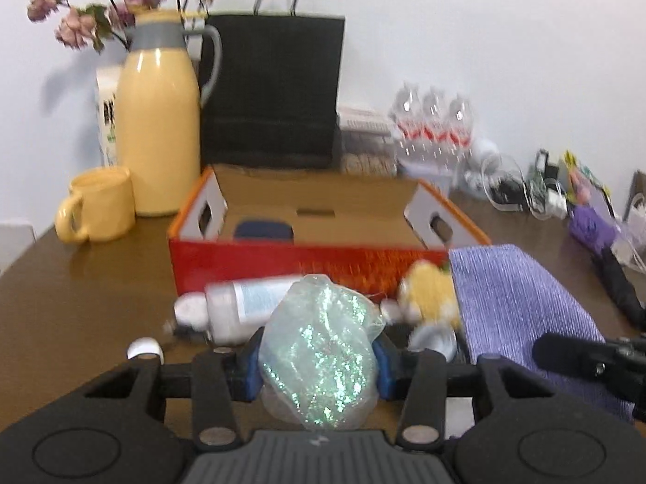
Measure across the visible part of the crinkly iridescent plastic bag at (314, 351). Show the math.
True size ≈ 4.0 cm
Edge pixels: (260, 347), (374, 357)
Apparent size = √((374 − 260)² + (357 − 347)²) = 114 px
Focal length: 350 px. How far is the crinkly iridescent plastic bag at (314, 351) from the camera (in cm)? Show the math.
Distance from the camera = focal length × true size ÷ apparent size = 350 × 4.0 ÷ 114 = 12.3 cm
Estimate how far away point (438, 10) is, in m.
0.591
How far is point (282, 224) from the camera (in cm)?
43.4
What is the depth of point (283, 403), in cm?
10.9
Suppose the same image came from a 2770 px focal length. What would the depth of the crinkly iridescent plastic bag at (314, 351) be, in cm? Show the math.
Distance from the camera = focal length × true size ÷ apparent size = 2770 × 4.0 ÷ 114 = 97.2 cm
